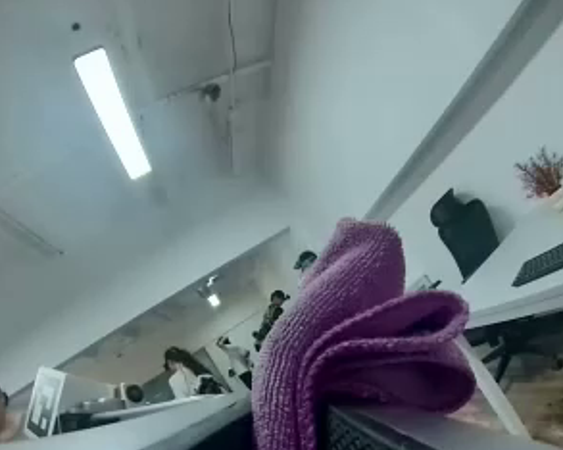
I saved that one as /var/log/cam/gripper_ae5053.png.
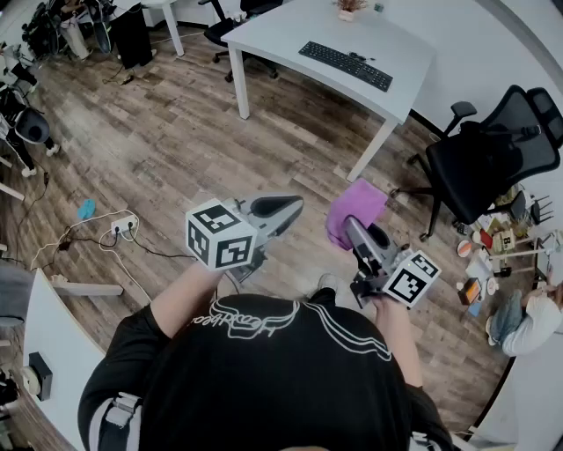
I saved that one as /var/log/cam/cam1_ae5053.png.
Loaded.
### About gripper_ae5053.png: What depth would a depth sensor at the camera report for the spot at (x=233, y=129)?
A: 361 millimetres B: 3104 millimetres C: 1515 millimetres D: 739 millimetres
B

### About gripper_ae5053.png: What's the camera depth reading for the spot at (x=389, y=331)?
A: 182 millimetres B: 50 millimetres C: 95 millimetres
C

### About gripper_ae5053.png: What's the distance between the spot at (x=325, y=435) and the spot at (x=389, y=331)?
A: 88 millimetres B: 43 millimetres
B

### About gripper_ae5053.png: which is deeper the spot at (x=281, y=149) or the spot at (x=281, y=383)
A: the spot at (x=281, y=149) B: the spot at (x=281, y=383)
A

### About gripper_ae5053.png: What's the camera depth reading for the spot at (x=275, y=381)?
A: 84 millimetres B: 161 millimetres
A

